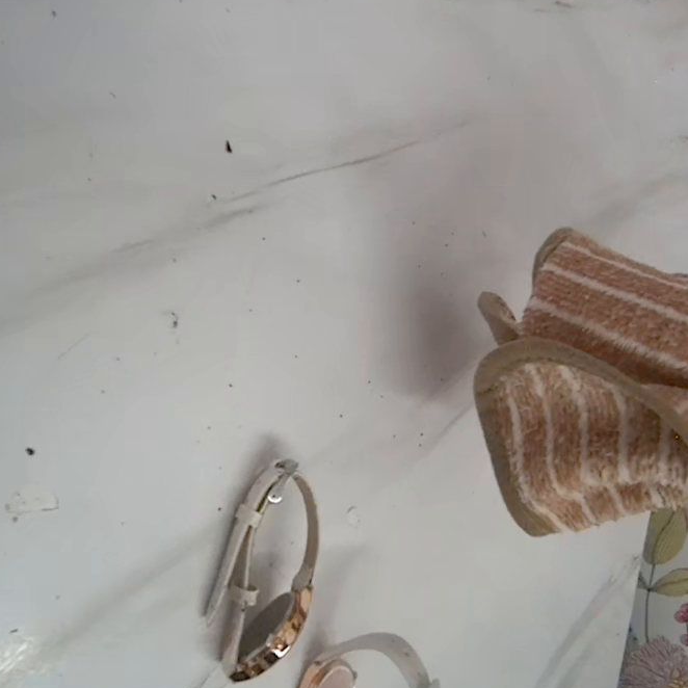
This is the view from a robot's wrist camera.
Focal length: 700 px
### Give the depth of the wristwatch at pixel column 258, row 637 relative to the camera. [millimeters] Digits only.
238

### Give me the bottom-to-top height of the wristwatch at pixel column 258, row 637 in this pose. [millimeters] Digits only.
25

